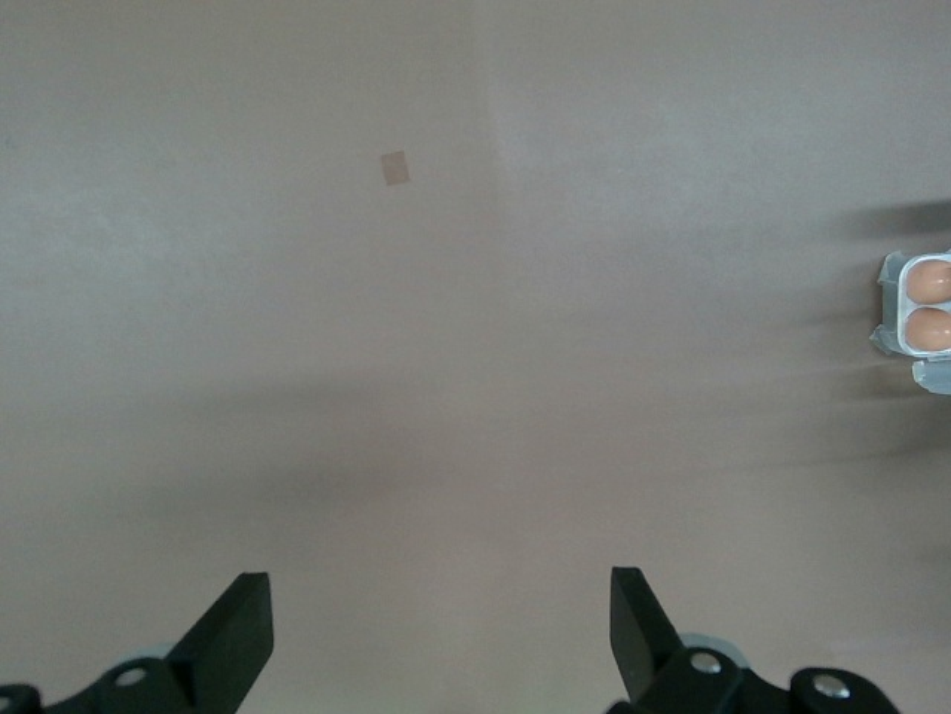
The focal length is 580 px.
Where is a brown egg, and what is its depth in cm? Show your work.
Location: (929, 278)
Endpoints: (928, 261), (928, 304)
Apparent span = 304 - 261 = 43 px
Physical span ≈ 4.0 cm
Depth = focal length * physical span / apparent span = 580 * 4.0 / 43 = 54.0 cm
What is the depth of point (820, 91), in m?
0.549
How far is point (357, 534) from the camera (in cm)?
62.3
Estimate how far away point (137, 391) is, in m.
0.597
